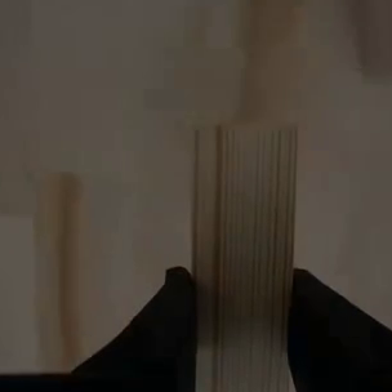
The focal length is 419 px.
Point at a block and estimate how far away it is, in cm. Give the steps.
Position in the image: (242, 206)
Edge pixels: (190, 271), (292, 275)
Size in the image = √((292 - 190)² + (275 - 271)²) = 102 px
True size ≈ 2.3 cm
Depth = focal length · true size / size in the image = 419 · 2.3 / 102 = 9.4 cm
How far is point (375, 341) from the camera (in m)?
0.069
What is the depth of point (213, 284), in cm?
9.6
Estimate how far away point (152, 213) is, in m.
0.208
